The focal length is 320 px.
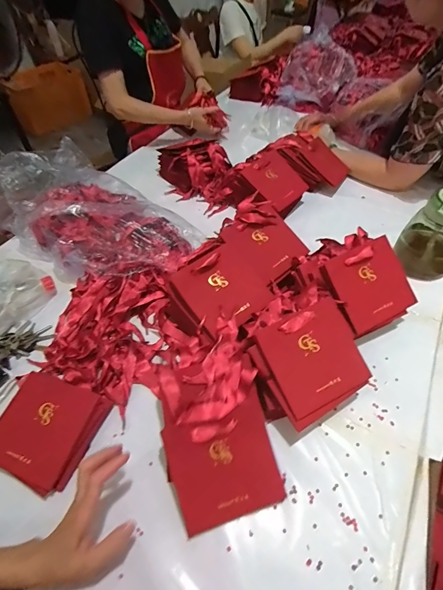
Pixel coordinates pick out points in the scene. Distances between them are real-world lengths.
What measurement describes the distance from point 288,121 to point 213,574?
123.9cm

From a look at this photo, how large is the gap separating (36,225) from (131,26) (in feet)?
2.074

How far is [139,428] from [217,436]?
162 millimetres

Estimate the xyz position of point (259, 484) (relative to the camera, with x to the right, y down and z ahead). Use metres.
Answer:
(0.051, 0.257, 0.440)

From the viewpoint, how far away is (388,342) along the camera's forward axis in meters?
0.609

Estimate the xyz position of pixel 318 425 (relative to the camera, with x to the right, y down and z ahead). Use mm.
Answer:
(155, 210, 520)

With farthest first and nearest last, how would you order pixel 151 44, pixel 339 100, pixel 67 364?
pixel 339 100, pixel 151 44, pixel 67 364

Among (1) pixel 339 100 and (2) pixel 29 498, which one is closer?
(2) pixel 29 498

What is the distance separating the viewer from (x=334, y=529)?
0.435 metres

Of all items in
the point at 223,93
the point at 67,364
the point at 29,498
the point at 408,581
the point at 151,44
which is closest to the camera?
the point at 408,581

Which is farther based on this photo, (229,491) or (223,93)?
(223,93)

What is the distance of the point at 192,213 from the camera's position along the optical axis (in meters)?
0.877

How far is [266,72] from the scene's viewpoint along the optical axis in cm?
121.0

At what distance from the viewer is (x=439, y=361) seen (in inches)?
23.34

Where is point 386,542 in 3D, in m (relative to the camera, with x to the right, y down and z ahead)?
(0.215, 0.323, 0.423)

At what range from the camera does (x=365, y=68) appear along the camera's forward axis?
5.121 ft

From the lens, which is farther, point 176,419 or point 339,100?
point 339,100

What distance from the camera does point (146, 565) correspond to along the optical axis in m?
0.418

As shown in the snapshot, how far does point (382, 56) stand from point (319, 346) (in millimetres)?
1888

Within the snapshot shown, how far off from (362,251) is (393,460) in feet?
1.105

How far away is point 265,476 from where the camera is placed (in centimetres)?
44.2

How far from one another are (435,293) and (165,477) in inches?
24.38

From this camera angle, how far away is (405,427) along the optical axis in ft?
1.676
